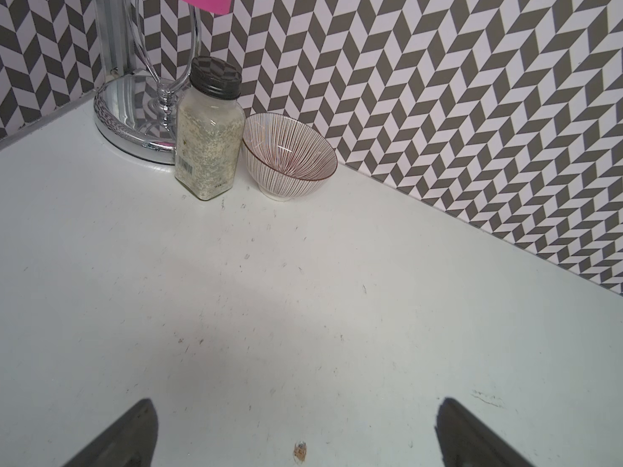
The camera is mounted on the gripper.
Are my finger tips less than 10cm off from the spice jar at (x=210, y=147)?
Nope

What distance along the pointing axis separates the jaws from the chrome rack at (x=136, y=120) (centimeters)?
Approx. 29.0cm.

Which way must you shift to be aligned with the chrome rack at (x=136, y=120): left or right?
Easy: left.

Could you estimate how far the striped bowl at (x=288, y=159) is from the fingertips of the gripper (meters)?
The fingertips are 0.319m from the striped bowl at (x=288, y=159).

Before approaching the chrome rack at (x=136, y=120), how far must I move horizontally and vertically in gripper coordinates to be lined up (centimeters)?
The sideways and vertical offset from the gripper's axis to the chrome rack at (x=136, y=120) is 17.2cm left and 7.0cm up.

